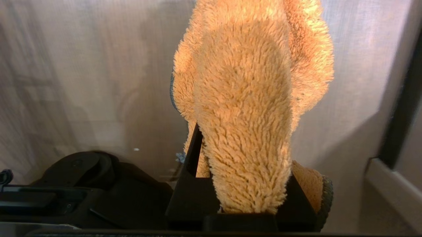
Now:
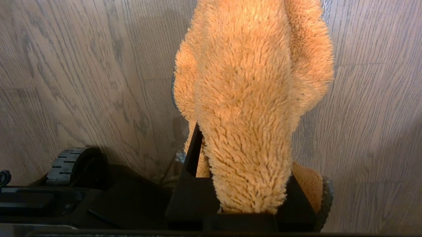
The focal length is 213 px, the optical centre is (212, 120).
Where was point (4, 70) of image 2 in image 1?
out of view
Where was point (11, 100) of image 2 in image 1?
out of view
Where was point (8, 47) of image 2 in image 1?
out of view
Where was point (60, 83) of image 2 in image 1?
out of view
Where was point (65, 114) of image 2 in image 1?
out of view
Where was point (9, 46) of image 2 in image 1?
out of view
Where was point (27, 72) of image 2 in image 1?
out of view
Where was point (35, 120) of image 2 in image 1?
out of view
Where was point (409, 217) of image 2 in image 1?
out of view
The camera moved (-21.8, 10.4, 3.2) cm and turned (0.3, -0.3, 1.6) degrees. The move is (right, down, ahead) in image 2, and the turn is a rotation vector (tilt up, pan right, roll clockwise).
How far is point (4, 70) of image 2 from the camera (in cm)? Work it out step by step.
Same point in image 1: out of view, so can't triangulate
Estimated depth: about 46.6 cm
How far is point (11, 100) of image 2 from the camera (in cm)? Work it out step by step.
Same point in image 1: out of view, so can't triangulate
Estimated depth: about 49.8 cm
